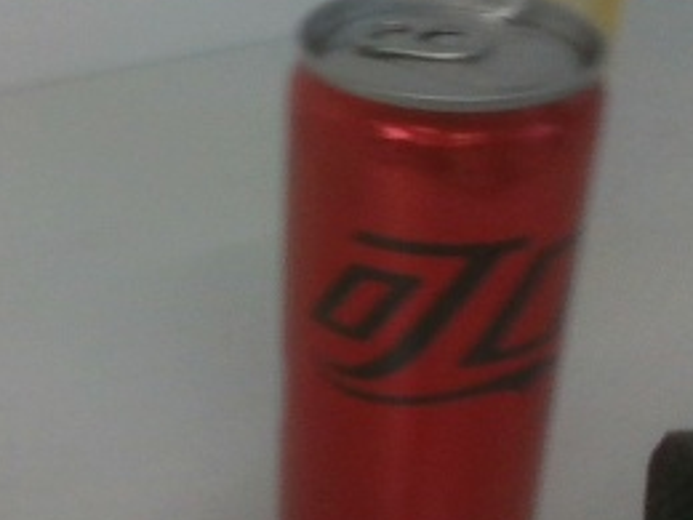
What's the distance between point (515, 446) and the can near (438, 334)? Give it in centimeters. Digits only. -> 4.5
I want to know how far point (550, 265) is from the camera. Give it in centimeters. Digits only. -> 22.1
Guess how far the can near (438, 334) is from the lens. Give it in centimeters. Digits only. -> 22.0
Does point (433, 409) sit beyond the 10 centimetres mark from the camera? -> Yes.
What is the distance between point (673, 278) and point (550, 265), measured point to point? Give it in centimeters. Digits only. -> 25.5
